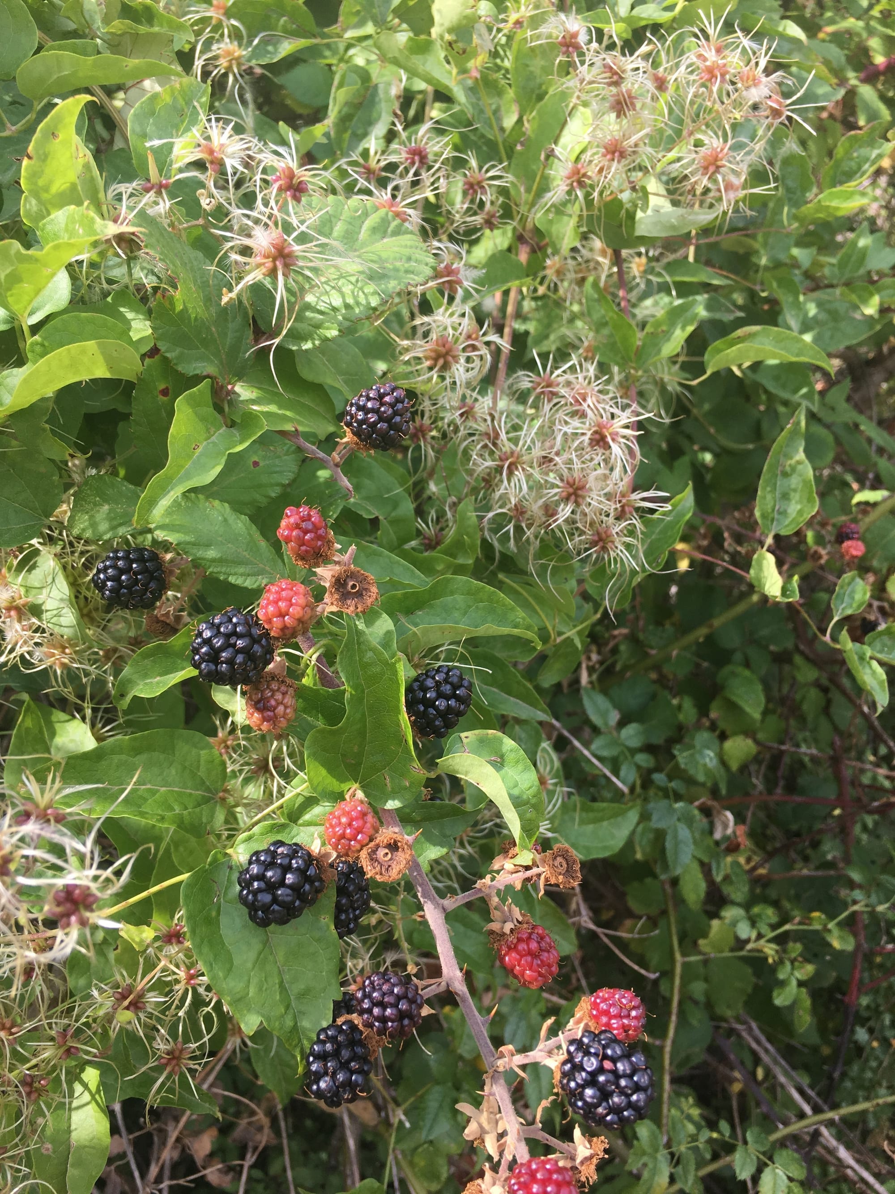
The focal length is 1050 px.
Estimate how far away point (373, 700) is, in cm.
21.6
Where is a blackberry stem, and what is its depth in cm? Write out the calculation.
Position in the image: (463, 992)
Edges: (389, 808), (525, 1159)
Span in pixels = √((525 − 389)² + (1159 − 808)²) = 376 px
Physical span ≈ 7.9 cm
Depth = focal length × physical span ÷ span in pixels = 1050 × 7.9 ÷ 376 = 22.1 cm
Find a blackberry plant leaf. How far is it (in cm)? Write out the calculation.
Position in the image: (264, 958)
Edges: (190, 876), (326, 1022)
Span in pixels = √((326 − 190)² + (1022 − 876)²) = 200 px
Physical span ≈ 4.2 cm
Depth = focal length × physical span ÷ span in pixels = 1050 × 4.2 ÷ 200 = 22.1 cm
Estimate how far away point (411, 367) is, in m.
0.304
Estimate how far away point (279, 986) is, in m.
0.221
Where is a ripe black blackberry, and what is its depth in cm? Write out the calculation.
Position in the image: (607, 1080)
Edges: (574, 1040), (637, 1119)
Span in pixels = √((637 − 574)² + (1119 − 1040)²) = 101 px
Physical span ≈ 2.0 cm
Depth = focal length × physical span ÷ span in pixels = 1050 × 2.0 ÷ 101 = 20.8 cm
